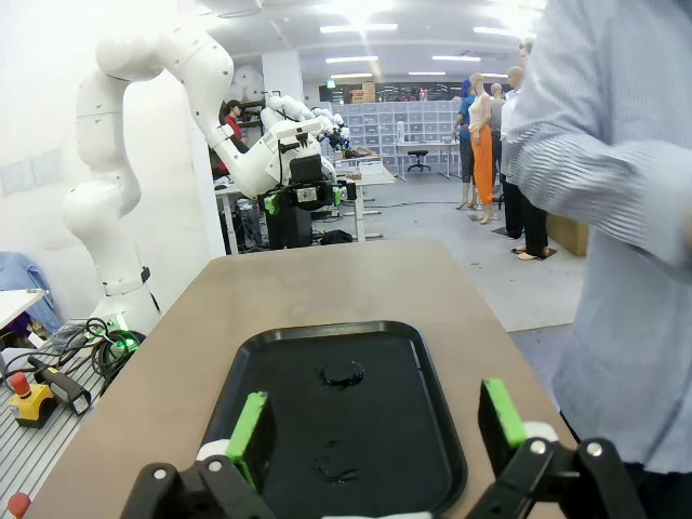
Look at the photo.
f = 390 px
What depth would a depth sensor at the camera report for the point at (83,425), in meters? 0.41
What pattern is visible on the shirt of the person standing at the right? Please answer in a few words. Thin stripes.
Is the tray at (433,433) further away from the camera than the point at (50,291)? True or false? False.
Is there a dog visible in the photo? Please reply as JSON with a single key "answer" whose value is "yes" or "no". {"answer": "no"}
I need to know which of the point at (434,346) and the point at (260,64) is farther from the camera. point at (260,64)
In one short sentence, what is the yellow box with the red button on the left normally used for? It is normally used to stop a machine quickly in an emergency.
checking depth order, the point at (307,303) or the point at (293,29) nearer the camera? point at (307,303)
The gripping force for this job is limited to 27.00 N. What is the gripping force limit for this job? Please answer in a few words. 27.00 N
